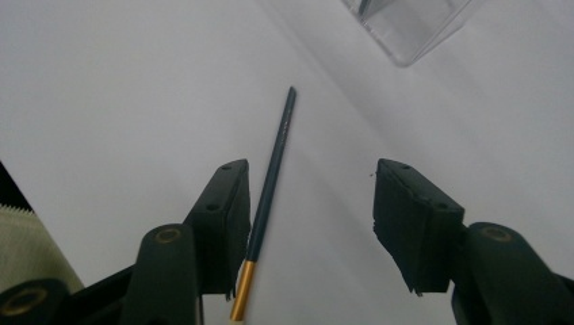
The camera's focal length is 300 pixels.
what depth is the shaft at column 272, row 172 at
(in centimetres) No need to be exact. ~18 cm
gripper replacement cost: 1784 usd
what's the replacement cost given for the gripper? the gripper's replacement cost is given as 1784 usd.
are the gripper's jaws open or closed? open
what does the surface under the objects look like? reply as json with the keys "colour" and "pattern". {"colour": "white", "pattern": "plain"}
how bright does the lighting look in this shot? it's fairly dim, with a greyish cast over everything.
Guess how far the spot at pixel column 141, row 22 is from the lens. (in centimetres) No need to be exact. ~20 cm
